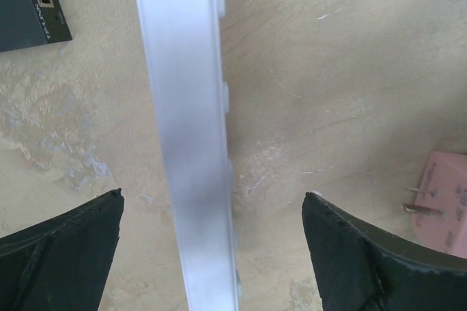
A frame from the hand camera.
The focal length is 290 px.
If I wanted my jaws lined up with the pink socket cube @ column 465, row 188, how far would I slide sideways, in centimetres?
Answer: right 13.8
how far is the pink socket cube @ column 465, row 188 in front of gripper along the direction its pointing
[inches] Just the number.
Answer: 0.3
